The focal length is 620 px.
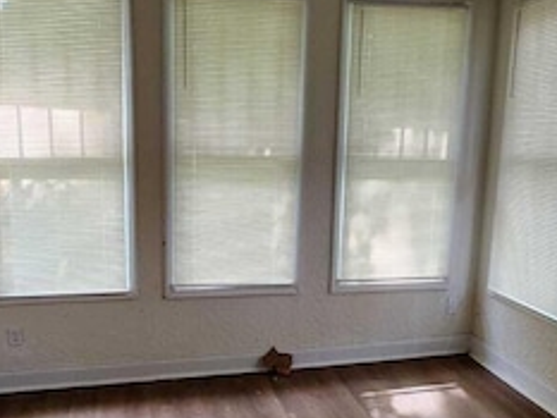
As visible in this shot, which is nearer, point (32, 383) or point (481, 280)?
point (32, 383)

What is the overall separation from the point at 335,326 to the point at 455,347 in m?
0.83

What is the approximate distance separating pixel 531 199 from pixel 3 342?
113 inches

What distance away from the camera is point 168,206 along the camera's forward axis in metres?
3.28

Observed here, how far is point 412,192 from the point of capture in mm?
3671

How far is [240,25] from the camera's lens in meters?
3.27

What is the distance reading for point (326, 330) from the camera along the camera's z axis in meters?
3.66

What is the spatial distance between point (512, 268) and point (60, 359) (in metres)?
2.53

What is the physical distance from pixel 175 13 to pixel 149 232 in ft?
3.68

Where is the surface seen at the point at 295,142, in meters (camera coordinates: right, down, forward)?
(0.09, -0.36, 3.42)

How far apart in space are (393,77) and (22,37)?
192cm

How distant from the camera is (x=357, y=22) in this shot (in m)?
3.43

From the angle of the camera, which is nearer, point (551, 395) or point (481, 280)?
point (551, 395)

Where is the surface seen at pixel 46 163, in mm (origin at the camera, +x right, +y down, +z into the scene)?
(-1160, -222, 3093)

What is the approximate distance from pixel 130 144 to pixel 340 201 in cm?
120

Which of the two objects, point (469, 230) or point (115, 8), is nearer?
point (115, 8)

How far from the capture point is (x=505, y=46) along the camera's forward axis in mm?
3541

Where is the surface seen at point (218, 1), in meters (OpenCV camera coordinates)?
(-0.31, -1.05, 3.23)

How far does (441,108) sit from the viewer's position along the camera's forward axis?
3.62 metres

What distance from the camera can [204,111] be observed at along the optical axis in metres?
3.27

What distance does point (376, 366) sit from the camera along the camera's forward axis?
371 centimetres
